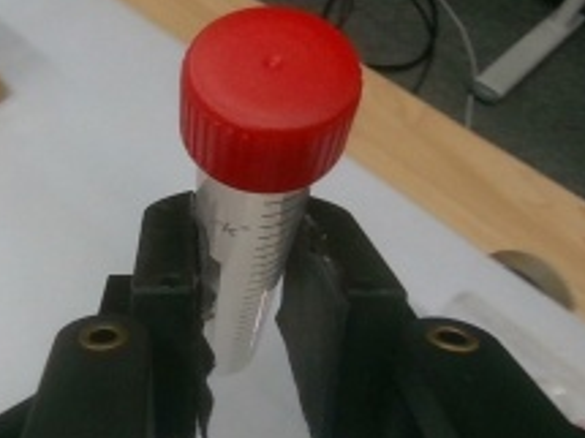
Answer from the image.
Q: Distance of pixel <564, 221> from the lens?
(1) 14.8 in
(2) 25.9 in
A: (1)
Q: How far away from the viewer does pixel <365, 175> sit?
(1) 6.7 in
(2) 53.8 in
(3) 13.4 in
(4) 26.8 in
A: (3)
Q: If I'm looking through this camera, how far away is pixel <545, 145>?
(1) 105.2 in
(2) 52.4 in
A: (2)
